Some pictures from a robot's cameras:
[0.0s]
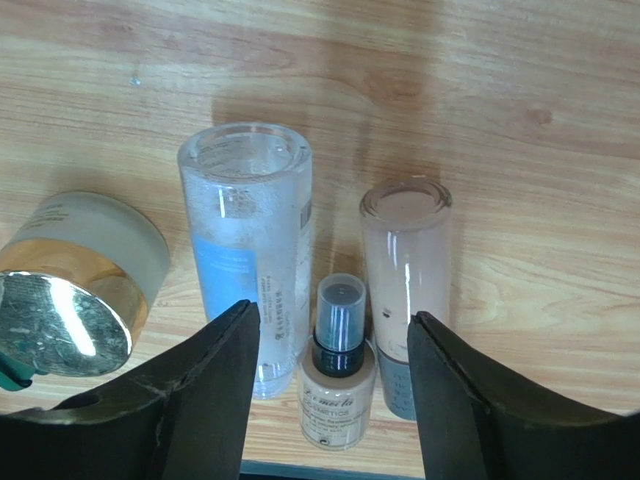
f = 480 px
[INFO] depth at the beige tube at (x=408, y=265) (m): 0.168
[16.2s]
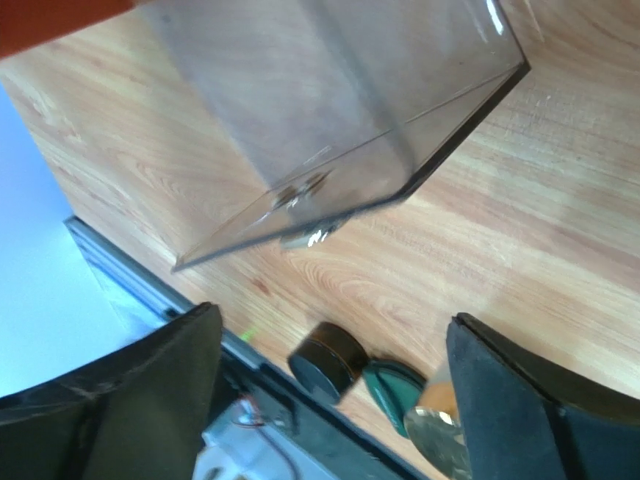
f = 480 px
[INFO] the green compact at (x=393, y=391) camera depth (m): 0.282
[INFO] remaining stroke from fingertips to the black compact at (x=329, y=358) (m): 0.058
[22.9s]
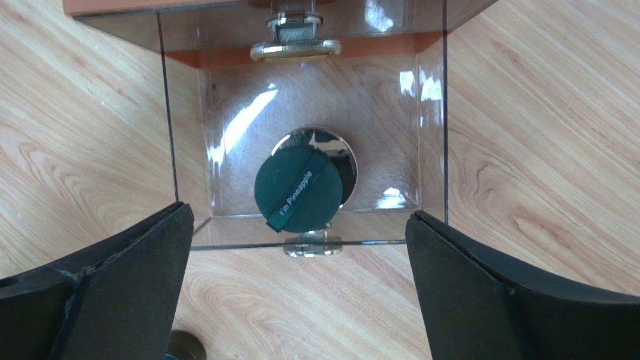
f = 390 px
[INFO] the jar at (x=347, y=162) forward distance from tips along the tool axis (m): 0.068
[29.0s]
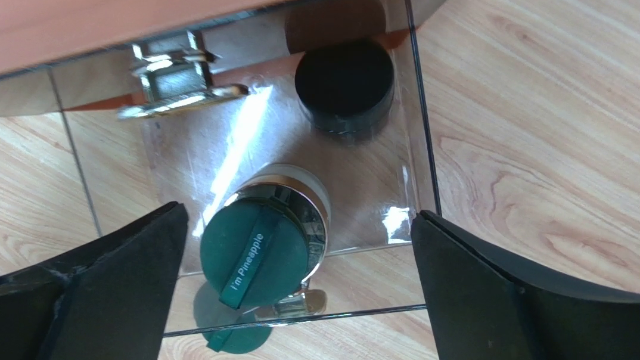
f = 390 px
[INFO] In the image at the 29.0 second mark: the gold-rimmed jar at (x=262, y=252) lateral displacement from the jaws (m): left 0.016
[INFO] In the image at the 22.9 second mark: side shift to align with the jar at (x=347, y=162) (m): right 0.028
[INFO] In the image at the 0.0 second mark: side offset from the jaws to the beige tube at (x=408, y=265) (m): right 0.027
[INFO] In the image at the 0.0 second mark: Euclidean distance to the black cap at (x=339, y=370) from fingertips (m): 0.061
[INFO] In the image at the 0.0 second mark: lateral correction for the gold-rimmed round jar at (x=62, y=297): left
